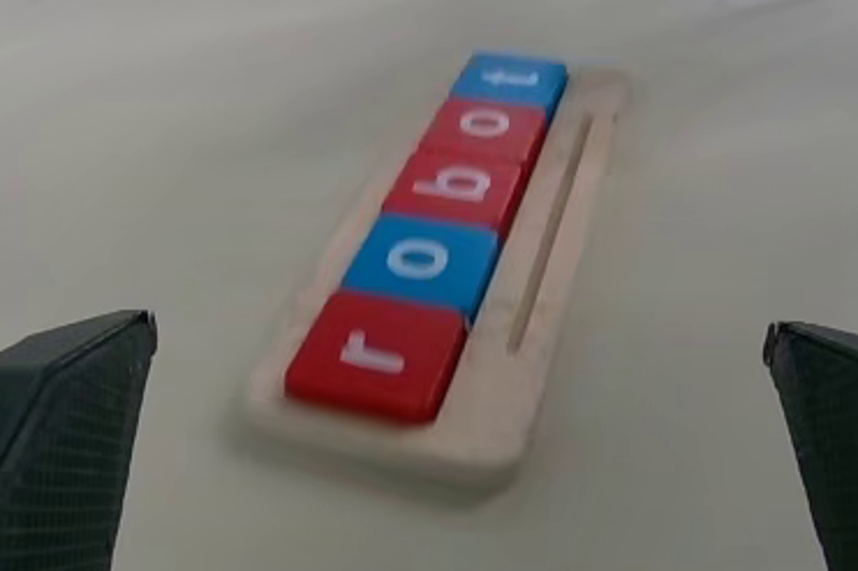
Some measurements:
(1) Sweeping your gaze down the frame from its upper edge, which would you notice first, the red block at (380, 357) or the blue block at (426, 262)?
Solution: the blue block
(2) If this photo were flipped upside down, would the red block at (380, 357) appear above the blue block at (426, 262)?
Solution: yes
